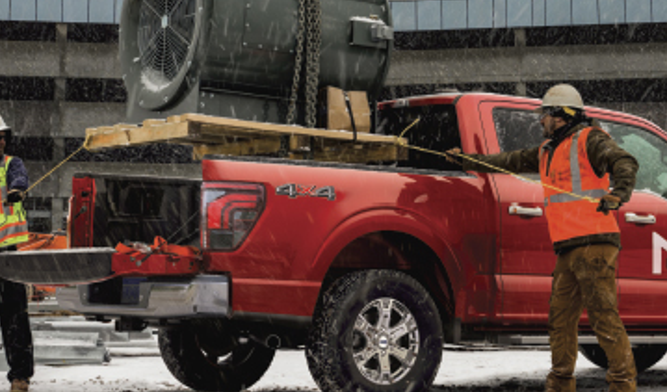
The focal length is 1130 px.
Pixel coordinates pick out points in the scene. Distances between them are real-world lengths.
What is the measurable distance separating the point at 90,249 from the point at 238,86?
150cm

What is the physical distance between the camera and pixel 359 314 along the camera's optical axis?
699 cm

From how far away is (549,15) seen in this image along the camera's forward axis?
53.5 meters

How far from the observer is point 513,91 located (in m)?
54.3

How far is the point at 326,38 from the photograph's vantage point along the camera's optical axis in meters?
7.75

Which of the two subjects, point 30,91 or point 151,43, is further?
point 30,91

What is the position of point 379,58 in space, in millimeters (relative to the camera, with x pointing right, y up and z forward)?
(335, 987, 8095)

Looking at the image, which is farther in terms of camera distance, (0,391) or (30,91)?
(30,91)

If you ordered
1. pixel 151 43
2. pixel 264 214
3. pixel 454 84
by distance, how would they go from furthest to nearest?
pixel 454 84 → pixel 151 43 → pixel 264 214

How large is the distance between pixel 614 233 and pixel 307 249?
1951 mm

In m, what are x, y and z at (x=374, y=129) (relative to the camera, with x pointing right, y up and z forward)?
(0.30, 0.49, 8.20)

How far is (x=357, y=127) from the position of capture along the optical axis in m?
7.77

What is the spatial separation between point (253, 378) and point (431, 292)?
6.18 feet

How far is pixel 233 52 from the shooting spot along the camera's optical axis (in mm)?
7366

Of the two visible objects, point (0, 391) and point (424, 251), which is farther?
point (0, 391)

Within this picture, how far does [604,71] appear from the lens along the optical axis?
53.4 meters

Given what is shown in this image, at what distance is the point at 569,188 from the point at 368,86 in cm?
171

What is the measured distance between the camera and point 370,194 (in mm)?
7178

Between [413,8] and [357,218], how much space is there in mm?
49091

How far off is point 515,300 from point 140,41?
10.6 feet

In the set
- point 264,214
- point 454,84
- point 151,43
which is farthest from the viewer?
point 454,84

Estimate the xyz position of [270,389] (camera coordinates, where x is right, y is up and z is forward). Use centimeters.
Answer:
(-50, -154, 907)

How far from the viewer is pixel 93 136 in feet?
26.0
